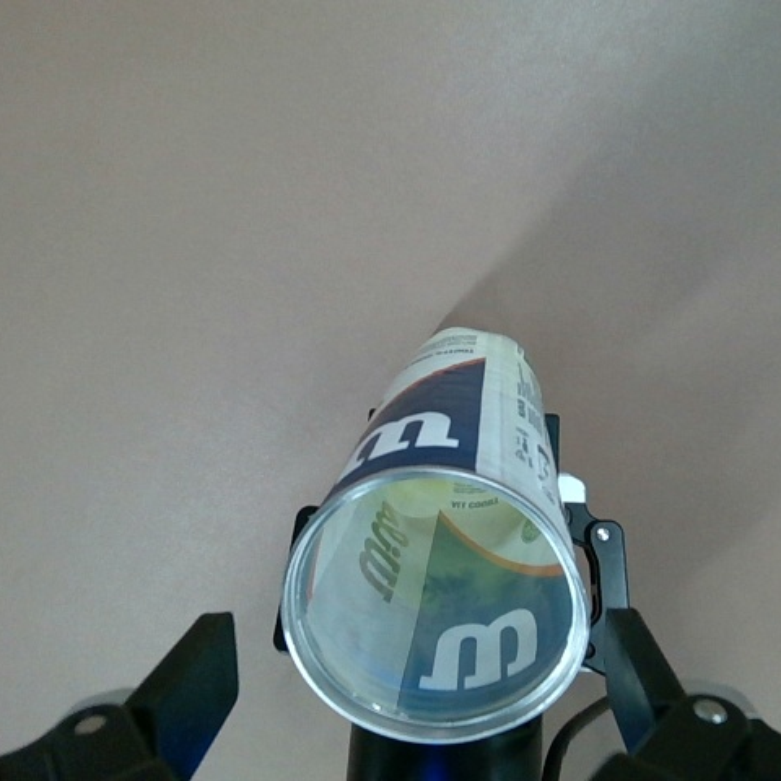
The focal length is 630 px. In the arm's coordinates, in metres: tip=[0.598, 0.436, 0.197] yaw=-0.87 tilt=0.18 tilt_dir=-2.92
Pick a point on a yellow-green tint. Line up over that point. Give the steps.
Yellow-green tint: at (402, 537)
Where the gripper would land: (421, 622)
Offset right in the picture ≈ -0.008 m
Offset up in the picture ≈ 0.014 m
Picture right, in the arm's axes = (cos(yaw), sin(yaw)) = (cos(-0.87), sin(-0.87)) = (0.645, -0.764)
Picture up, in the arm's axes = (-sin(yaw), cos(yaw)) = (0.764, 0.645)
Move = offset right × picture right + offset up × picture up = -0.008 × (0.645, -0.764) + 0.014 × (0.764, 0.645) = (0.006, 0.015) m
New position = tip + move = (0.598, 0.436) + (0.006, 0.015) = (0.604, 0.451) m
Length of the move = √(0.006² + 0.015²) = 0.016 m
Lined up before the move (within 0.02 m)? 0.016 < 0.02, so yes
